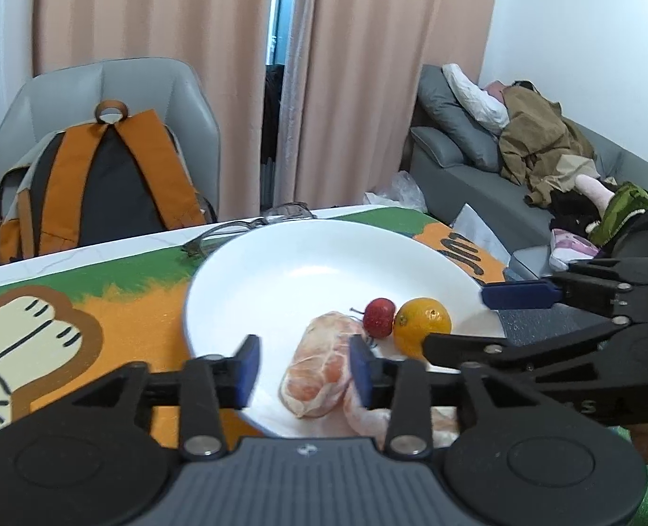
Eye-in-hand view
Depth of the point at (502, 85) from the viewer? No need to be exact. approximately 185 centimetres
Depth to the peeled pink-orange citrus segment near (322, 376), please. No need to be exact. approximately 18 centimetres
What's the range from the camera to the point at (379, 96)? No need to be exact. approximately 162 centimetres
distance from camera to the point at (370, 279)? No need to be exact. approximately 28 centimetres
